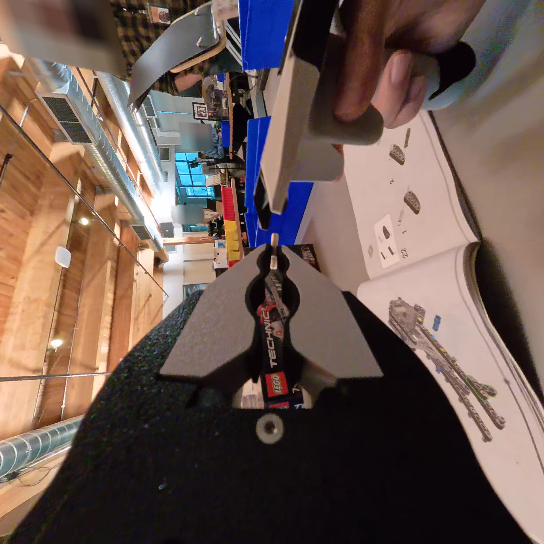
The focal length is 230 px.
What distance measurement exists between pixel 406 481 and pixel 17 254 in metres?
4.341

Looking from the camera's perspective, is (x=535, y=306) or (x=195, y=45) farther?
(x=195, y=45)

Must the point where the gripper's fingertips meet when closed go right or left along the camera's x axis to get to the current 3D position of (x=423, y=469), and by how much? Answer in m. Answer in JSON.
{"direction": "right", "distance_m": 0.029}

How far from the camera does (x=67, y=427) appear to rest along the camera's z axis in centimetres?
246.8

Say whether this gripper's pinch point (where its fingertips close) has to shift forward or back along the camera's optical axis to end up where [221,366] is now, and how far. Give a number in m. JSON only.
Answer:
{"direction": "back", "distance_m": 0.086}

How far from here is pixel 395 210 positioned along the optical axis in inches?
9.18

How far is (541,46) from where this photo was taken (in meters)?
0.123

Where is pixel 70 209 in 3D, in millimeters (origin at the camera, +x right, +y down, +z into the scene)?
(-3019, -938, 3428)

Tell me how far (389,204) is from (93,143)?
4.430 meters

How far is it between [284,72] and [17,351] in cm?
393.0

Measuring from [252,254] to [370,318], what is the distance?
0.066 m

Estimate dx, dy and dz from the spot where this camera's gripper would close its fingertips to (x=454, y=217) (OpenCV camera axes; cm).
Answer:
(13.6, -2.6, 1.7)

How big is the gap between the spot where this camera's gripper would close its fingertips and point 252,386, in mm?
372

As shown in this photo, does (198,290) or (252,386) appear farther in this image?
(252,386)

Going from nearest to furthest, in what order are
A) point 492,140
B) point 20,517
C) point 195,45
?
point 492,140 < point 195,45 < point 20,517

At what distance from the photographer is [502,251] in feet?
0.484

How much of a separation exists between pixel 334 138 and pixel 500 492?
0.260m

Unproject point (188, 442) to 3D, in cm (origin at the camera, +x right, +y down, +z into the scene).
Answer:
(-1.7, 3.6, 4.7)

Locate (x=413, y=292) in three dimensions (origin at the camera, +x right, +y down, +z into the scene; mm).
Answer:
(118, 17, 191)

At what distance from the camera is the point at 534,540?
143 millimetres

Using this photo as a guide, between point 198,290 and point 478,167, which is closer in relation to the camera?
point 198,290

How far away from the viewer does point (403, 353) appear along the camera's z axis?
0.232 feet

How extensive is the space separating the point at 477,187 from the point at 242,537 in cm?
21.7

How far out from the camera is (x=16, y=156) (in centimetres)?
299.1

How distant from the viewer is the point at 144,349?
7.2 cm

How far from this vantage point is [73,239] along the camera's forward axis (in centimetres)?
398.4

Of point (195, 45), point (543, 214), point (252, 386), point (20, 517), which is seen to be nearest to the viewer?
point (543, 214)
